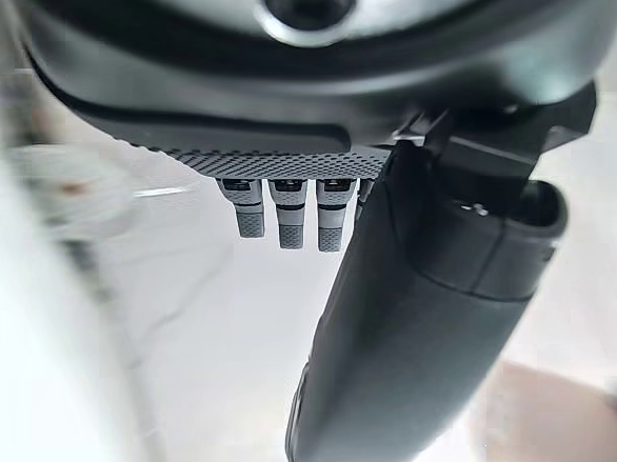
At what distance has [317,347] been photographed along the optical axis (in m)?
0.079

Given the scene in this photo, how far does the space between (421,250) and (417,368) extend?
0.027 meters

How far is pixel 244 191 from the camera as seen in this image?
5.68 inches

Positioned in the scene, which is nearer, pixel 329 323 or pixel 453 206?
pixel 453 206

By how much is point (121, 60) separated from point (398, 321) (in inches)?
2.43

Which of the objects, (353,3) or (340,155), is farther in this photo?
(340,155)

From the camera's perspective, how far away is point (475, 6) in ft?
0.130

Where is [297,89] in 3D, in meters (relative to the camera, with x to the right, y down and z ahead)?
(-0.002, -0.022, 0.049)

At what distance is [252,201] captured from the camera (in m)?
0.157

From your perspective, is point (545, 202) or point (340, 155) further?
point (340, 155)

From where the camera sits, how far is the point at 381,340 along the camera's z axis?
62mm

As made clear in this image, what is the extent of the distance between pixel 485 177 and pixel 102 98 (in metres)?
0.065

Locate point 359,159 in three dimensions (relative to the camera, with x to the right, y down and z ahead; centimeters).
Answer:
(1.4, -2.0, 8.8)

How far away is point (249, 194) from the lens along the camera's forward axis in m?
0.149

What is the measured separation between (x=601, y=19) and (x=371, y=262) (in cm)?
4.8

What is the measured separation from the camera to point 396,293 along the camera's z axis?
0.189 feet

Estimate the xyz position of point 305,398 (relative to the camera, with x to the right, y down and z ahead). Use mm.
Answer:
(-1, 46, 86)

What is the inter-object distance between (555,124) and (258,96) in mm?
49

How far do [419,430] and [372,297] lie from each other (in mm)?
38

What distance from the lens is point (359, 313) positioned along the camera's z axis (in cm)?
6.4

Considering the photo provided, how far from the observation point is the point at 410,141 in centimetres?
6.0
